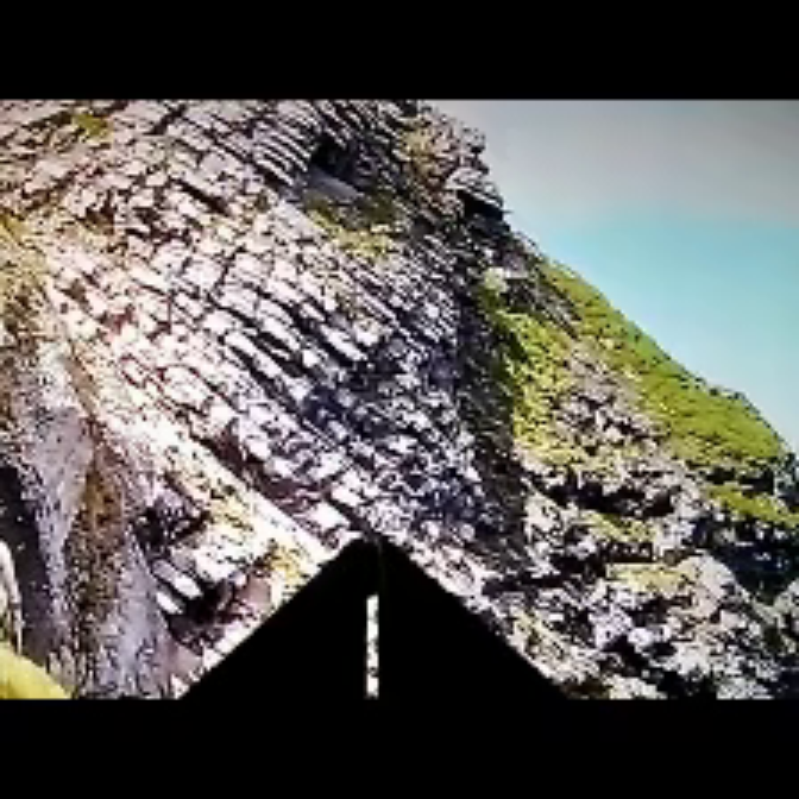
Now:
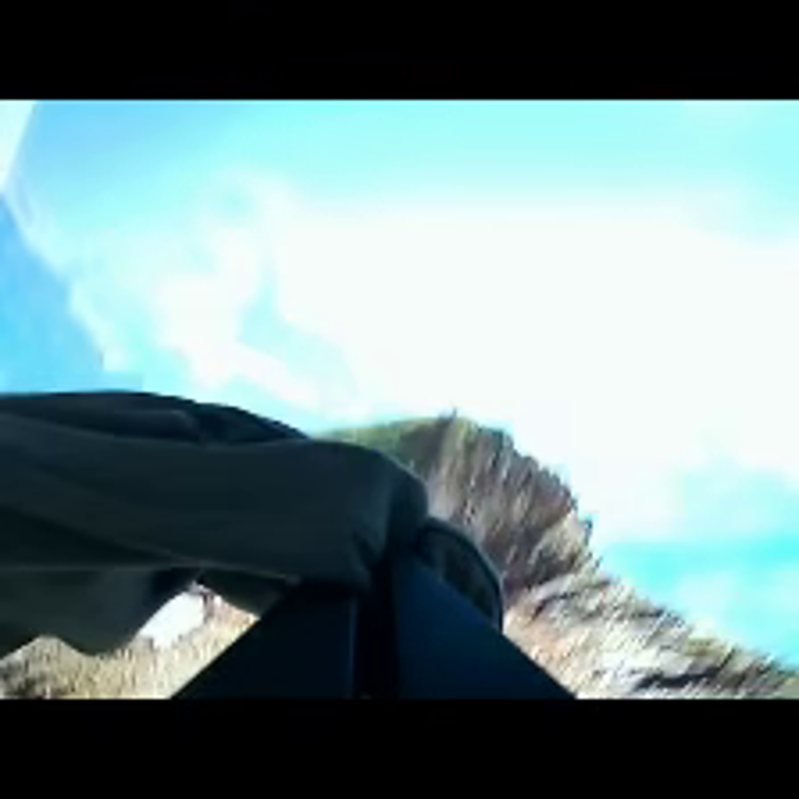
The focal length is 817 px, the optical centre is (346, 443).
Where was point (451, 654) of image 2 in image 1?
on the gripper
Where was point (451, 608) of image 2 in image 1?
on the gripper
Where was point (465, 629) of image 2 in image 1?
on the gripper
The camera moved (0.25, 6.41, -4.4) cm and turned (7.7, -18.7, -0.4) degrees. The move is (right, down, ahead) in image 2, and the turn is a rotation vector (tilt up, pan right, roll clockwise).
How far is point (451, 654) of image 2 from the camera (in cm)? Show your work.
Same point in image 1: it moves with the camera, so can't triangulate
Estimated depth: about 13.2 cm
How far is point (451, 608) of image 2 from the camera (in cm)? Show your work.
Same point in image 1: it moves with the camera, so can't triangulate
Estimated depth: about 15.0 cm
